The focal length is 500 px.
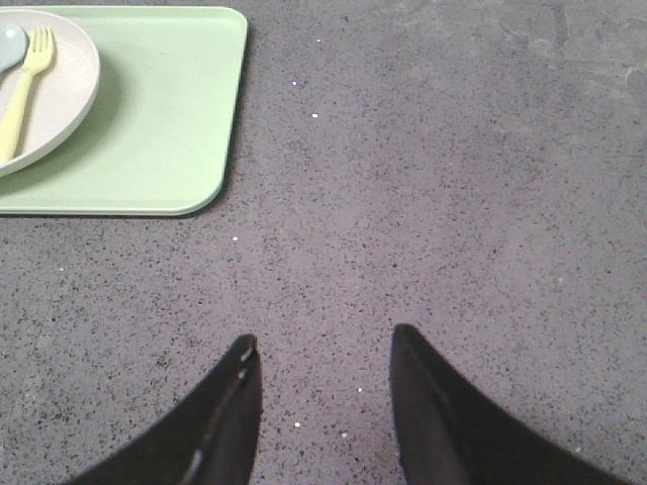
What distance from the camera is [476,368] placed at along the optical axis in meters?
0.31

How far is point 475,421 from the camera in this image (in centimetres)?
7.4

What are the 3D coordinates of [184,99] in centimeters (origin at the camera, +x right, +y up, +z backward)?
(-12.4, 11.9, -45.5)

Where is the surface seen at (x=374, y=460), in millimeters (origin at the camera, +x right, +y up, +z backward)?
(30, -129, -282)

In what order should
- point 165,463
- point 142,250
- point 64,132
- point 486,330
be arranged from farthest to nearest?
point 64,132
point 142,250
point 486,330
point 165,463

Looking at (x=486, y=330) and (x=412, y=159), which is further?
(x=412, y=159)

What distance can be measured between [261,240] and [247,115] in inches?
5.36

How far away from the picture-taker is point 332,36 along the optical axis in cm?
51.1

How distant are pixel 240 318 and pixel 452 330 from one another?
0.14 metres

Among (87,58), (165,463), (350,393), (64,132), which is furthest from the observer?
(87,58)

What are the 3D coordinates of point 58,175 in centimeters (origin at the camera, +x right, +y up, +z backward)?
(-21.1, 4.5, -40.4)

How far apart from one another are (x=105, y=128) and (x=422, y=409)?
16.59 inches

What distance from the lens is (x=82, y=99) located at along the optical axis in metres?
0.46

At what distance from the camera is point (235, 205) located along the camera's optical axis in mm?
386

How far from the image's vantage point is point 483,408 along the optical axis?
7.8cm

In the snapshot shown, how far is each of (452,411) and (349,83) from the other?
425 mm

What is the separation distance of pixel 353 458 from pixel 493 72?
36.8cm

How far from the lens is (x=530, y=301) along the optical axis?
0.34 metres

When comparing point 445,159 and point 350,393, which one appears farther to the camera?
point 445,159

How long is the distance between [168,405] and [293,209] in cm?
16.3

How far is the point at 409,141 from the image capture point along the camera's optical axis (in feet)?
1.39

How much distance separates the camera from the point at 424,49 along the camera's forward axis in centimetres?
49.6

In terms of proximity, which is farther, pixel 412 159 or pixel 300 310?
pixel 412 159
